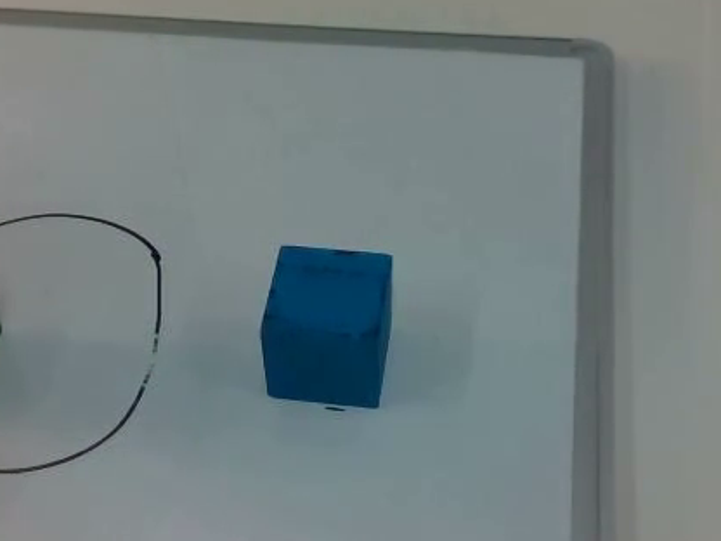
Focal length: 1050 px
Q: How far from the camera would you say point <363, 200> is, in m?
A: Close to 0.56m.
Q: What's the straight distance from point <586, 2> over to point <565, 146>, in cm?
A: Around 15cm, point to point.
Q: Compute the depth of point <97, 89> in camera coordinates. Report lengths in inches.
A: It's about 25in away.
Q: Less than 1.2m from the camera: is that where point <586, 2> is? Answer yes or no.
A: yes
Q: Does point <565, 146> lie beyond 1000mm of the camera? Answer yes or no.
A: no
